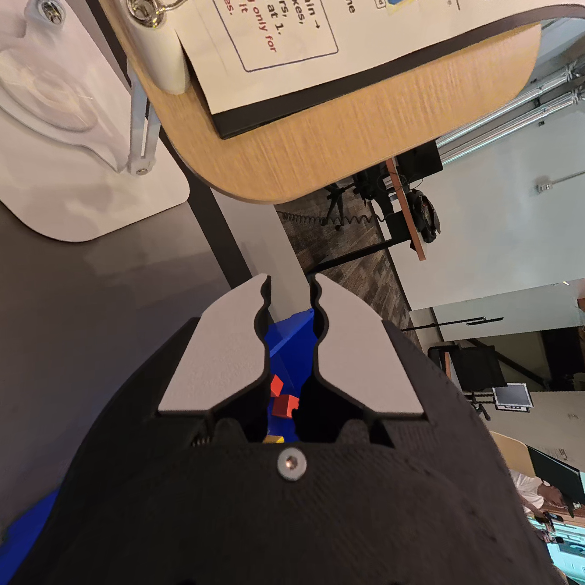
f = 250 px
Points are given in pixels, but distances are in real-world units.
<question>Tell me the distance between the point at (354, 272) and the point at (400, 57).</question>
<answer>2.81 m</answer>
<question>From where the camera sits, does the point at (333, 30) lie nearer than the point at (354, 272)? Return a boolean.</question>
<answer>true</answer>
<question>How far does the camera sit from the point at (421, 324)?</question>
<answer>4.91 m</answer>
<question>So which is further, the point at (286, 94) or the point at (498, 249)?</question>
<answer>the point at (498, 249)</answer>
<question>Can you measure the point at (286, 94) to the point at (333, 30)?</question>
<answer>0.04 m</answer>
